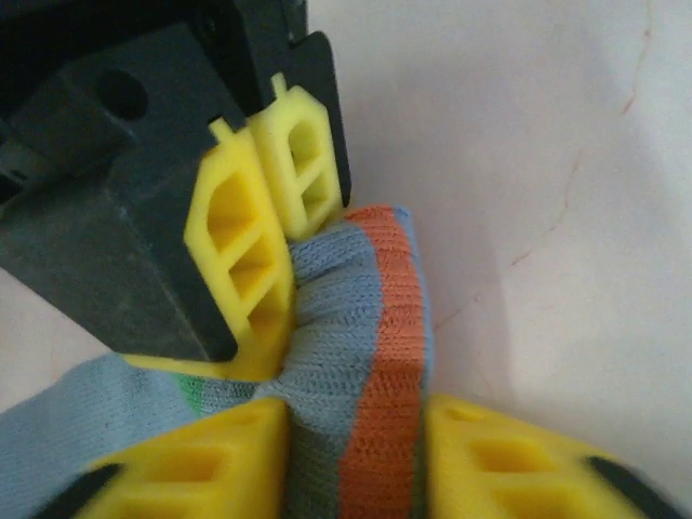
sensor-to-grey sock at (335, 314) distance:
8.5 cm.
measured distance the grey sock at (335, 314) to the spot at (594, 234):
5.9 cm.
range offset the spot at (475, 71) behind the spot at (594, 234):
2.5 cm.
closer to camera (the spot at (490, 193) vs the spot at (255, 250)):
The spot at (255, 250).
the spot at (579, 375) distance from lens:
8.7 cm.
distance camera to the spot at (262, 186):
7.1 cm.
the spot at (173, 439) distance from lens:
7.1 cm.
Distance (the spot at (262, 186), the spot at (579, 375)):
7.4 cm.
